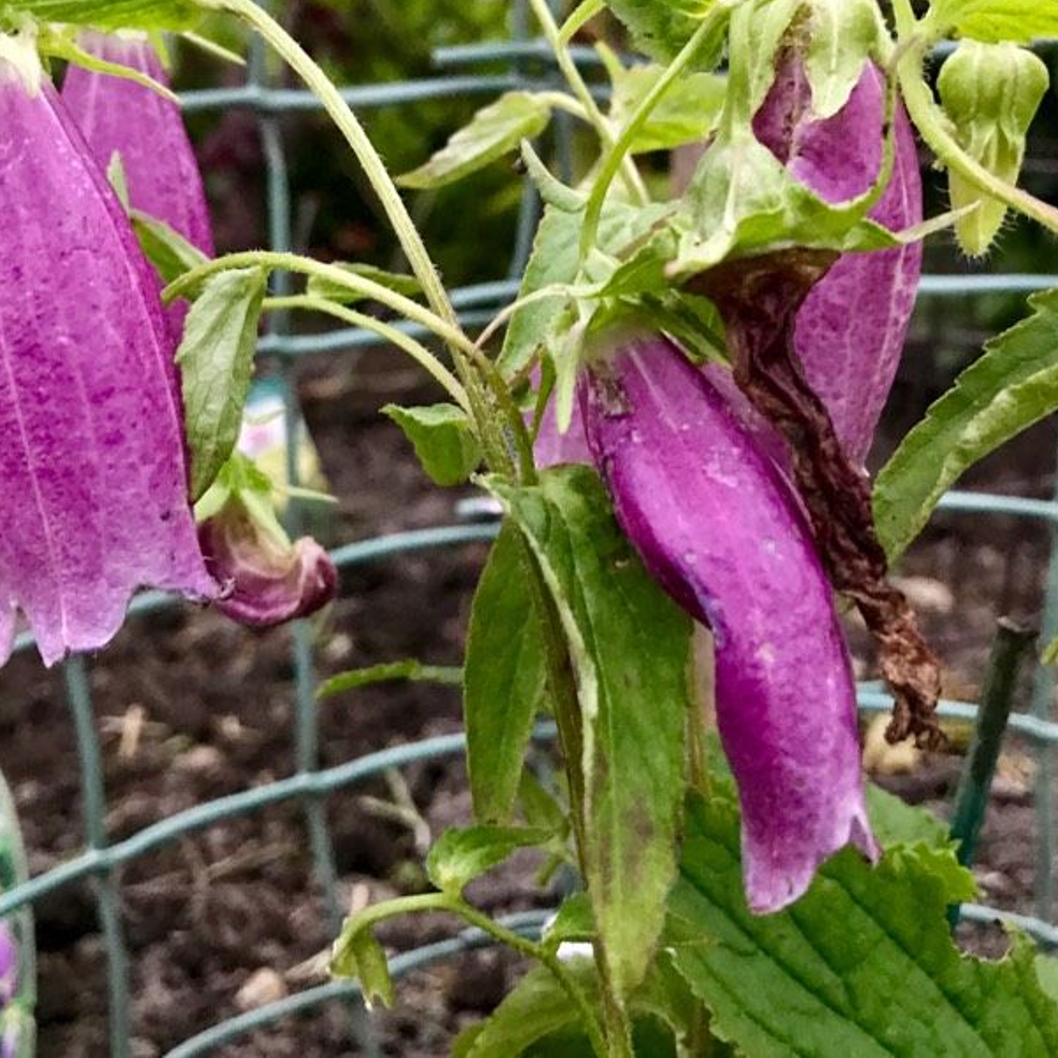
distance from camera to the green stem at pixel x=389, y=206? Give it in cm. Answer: Roughly 23.1cm from the viewpoint.
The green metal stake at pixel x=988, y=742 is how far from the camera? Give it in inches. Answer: Looks like 11.6in.
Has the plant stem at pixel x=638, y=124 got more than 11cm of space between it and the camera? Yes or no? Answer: yes
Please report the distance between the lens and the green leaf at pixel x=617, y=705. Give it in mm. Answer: Somewhere near 204mm.
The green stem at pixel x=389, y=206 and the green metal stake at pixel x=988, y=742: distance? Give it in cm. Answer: Straight line: 11.9cm.
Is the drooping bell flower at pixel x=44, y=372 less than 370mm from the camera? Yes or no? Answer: yes
